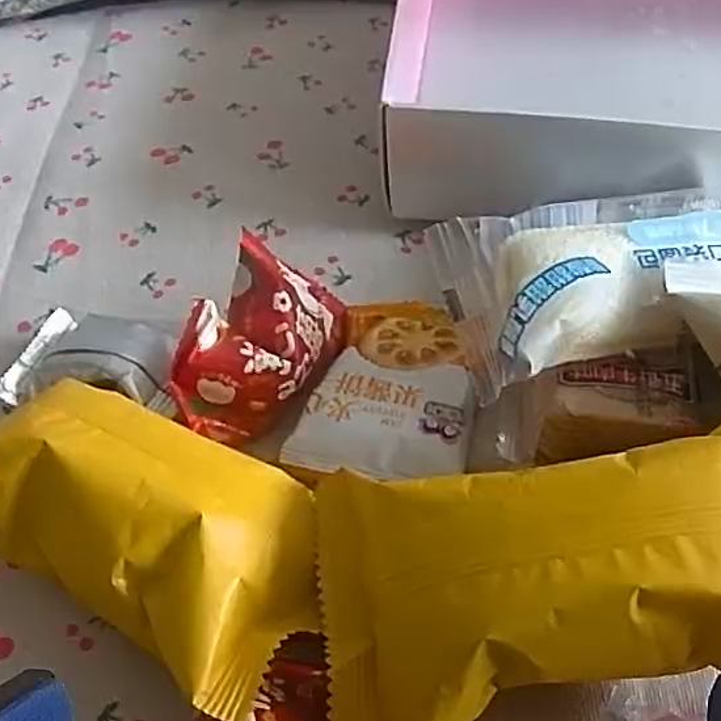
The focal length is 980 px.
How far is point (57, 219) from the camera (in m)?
0.348
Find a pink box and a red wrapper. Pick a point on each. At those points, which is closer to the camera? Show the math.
Pink box: pixel (576, 39), depth ≈ 39.0 cm
Red wrapper: pixel (256, 359), depth ≈ 25.9 cm
Compare the depths: 25.9 < 39.0
Closer: red wrapper
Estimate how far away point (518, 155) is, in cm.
29.6
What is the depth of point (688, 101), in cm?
36.4
